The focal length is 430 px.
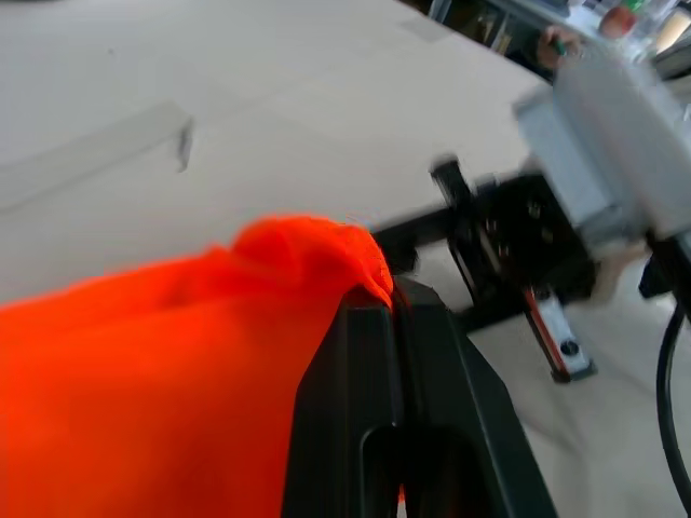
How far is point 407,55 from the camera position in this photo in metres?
0.476

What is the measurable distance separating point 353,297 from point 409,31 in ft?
1.805

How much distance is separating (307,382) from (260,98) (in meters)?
0.300

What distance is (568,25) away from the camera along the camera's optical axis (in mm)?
1071

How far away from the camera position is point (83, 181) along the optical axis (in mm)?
220

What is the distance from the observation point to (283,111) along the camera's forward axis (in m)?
0.320

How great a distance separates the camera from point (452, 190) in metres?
0.167

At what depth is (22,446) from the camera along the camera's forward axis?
0.136 metres

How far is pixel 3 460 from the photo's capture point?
0.133 metres

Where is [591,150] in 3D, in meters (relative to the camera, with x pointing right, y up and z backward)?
(0.062, 0.028, -0.108)

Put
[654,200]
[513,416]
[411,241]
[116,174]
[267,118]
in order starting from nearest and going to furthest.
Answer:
[513,416]
[654,200]
[411,241]
[116,174]
[267,118]

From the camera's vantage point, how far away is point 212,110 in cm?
29.5

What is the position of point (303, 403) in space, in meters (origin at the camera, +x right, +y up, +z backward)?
(-0.006, -0.021, -0.063)

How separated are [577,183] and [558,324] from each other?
64 mm

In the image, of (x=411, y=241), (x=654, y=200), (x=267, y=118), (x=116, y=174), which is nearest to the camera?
(x=654, y=200)

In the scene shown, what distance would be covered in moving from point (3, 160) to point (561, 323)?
10.67 inches

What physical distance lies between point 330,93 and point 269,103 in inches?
2.53

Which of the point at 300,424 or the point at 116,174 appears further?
the point at 116,174

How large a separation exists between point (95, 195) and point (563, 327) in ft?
0.737

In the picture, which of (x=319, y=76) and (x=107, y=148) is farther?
(x=319, y=76)

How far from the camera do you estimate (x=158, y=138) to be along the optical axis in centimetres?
25.9

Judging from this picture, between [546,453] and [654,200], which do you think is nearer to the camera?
[654,200]

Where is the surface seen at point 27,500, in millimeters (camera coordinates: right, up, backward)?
(-99, -74, -130)
